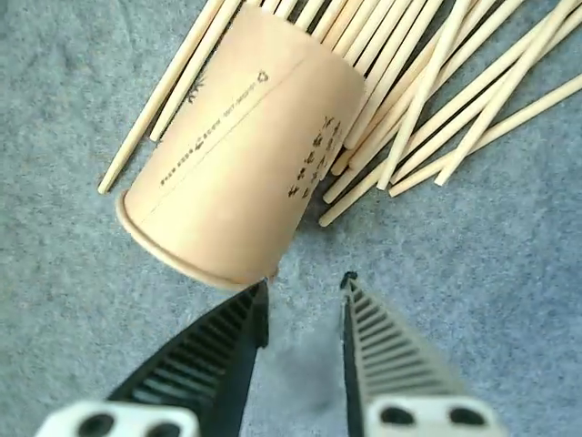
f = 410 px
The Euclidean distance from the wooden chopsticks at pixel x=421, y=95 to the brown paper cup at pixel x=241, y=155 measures 9cm.
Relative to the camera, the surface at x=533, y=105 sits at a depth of 18cm.
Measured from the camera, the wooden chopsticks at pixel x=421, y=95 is 17cm away.
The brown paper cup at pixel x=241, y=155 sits 14cm from the camera.
